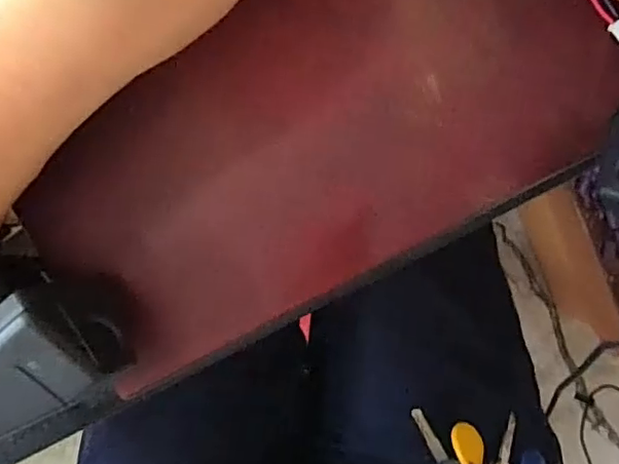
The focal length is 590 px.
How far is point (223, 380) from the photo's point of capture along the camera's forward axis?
417mm

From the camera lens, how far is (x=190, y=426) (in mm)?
412

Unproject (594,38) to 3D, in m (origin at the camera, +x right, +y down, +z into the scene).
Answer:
(0.086, -0.058, 0.169)

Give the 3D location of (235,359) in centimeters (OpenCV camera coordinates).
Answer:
(-4.9, 8.6, 42.0)

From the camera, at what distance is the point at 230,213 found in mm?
186

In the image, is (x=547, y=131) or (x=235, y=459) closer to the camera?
(x=547, y=131)

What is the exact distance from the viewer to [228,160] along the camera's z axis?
0.184 meters

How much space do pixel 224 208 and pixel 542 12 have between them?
0.375 ft

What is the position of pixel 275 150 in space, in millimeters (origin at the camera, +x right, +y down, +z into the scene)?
(-10, -26, 184)

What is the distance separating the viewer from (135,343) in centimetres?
18.0

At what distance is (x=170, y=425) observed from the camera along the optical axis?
1.347 ft

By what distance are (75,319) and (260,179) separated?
2.58 inches

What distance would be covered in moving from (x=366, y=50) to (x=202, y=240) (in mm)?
77

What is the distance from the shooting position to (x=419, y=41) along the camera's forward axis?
172 millimetres

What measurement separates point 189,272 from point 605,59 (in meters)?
0.141

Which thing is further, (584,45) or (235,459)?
(235,459)

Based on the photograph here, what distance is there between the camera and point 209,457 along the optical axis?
41.2 centimetres

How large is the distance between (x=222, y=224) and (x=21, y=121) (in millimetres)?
64

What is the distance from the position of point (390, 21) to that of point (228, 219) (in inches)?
3.06

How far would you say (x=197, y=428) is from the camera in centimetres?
41.3

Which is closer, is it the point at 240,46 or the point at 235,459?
the point at 240,46
